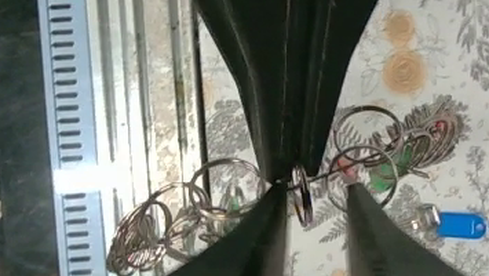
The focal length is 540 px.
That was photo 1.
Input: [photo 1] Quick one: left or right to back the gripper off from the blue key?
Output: left
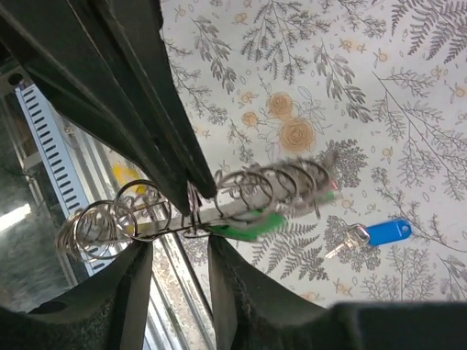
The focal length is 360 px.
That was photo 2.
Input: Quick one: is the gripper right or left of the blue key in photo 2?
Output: left
